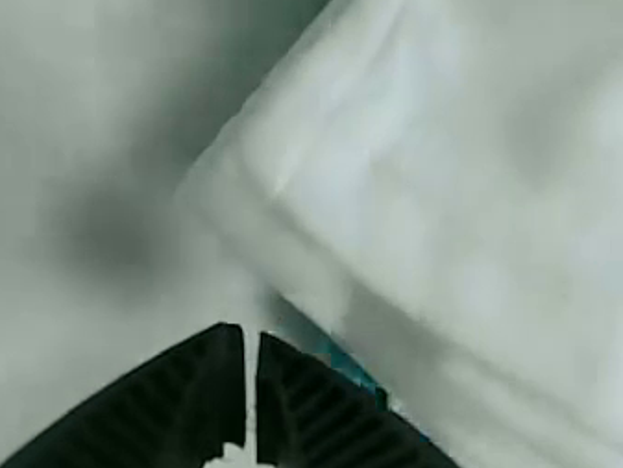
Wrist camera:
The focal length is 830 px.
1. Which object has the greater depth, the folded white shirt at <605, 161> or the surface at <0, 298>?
the folded white shirt at <605, 161>
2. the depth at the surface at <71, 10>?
131 mm
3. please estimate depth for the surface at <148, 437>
104 mm
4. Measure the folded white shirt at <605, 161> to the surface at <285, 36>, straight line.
66 mm
